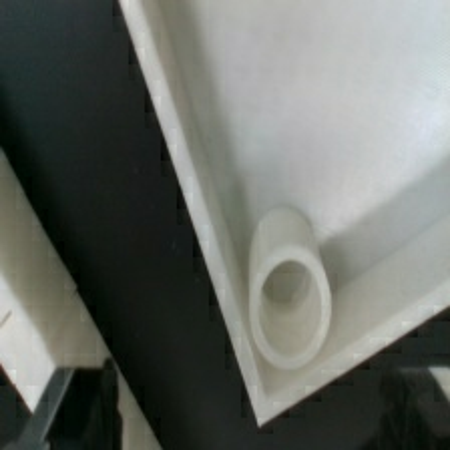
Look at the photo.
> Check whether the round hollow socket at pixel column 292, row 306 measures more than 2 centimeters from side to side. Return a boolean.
True
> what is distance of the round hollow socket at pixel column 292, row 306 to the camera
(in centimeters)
14.9 centimeters.
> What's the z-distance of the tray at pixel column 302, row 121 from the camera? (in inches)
5.4 inches.
